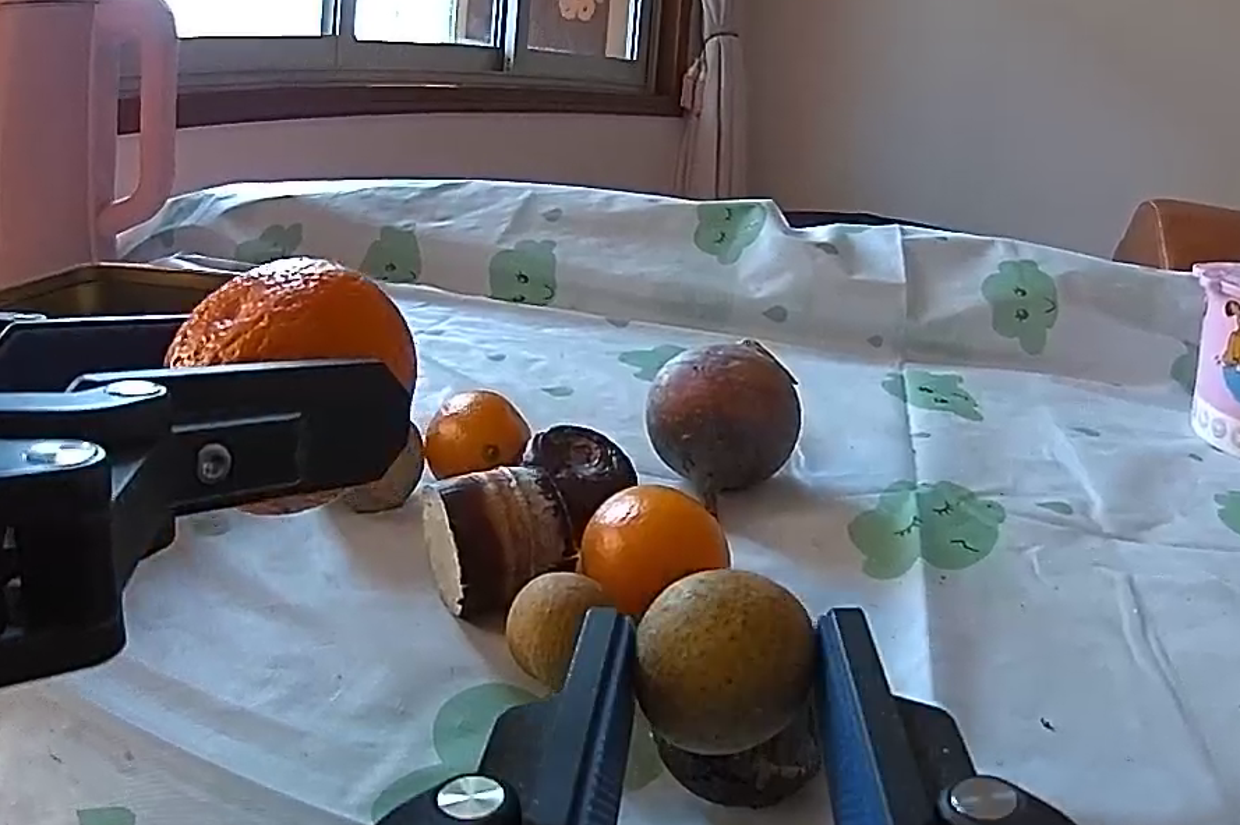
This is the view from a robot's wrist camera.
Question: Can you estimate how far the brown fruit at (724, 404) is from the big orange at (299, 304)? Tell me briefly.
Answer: That's roughly 156 millimeters.

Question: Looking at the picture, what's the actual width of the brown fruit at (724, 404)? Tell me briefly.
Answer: About 49 millimeters, judging by the image.

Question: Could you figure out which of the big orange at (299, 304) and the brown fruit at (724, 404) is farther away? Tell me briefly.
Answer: Farther: the brown fruit

